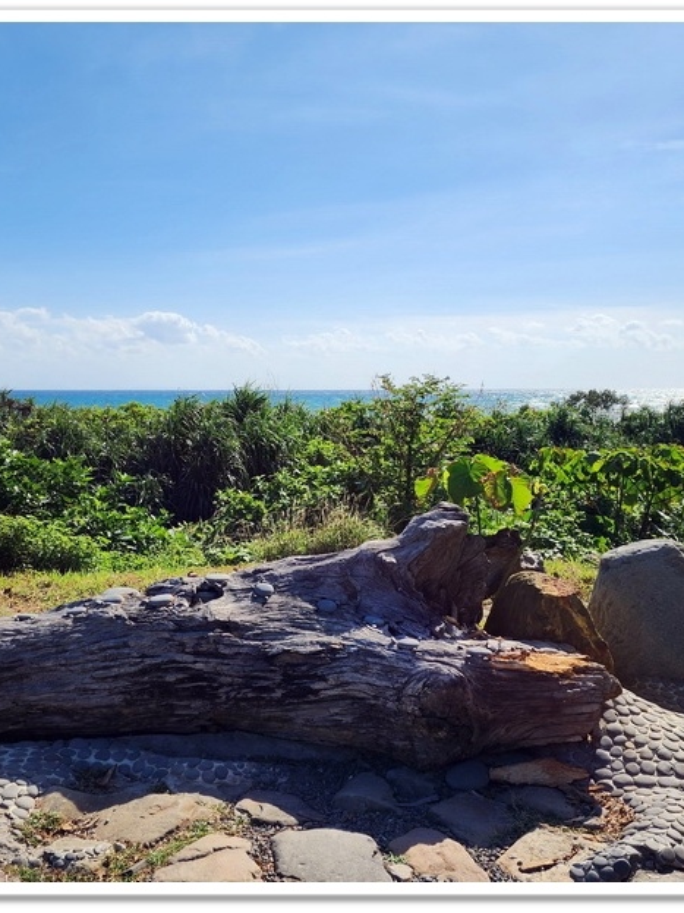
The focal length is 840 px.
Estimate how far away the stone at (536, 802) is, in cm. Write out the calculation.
Endpoints: (507, 789), (577, 817)
Actual span ≈ 30.7 cm
Span in the image = √((577 - 507)² + (817 - 789)²) = 75 px
Depth = focal length × actual span / span in the image = 840 × 30.7 / 75 = 343.8 cm
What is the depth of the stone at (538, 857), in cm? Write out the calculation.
Endpoints: (501, 854), (578, 854)
Actual span ≈ 27.8 cm
Span in the image = 578 - 501 = 77 px
Depth = focal length × actual span / span in the image = 840 × 27.8 / 77 = 303.3 cm
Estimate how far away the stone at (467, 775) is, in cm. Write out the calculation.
Endpoints: (444, 775), (489, 775)
Actual span ≈ 18.8 cm
Span in the image = 489 - 444 = 45 px
Depth = focal length × actual span / span in the image = 840 × 18.8 / 45 = 350.9 cm
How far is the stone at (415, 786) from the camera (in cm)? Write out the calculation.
Endpoints: (390, 785), (438, 785)
Actual span ≈ 19.7 cm
Span in the image = 438 - 390 = 48 px
Depth = focal length × actual span / span in the image = 840 × 19.7 / 48 = 344.8 cm
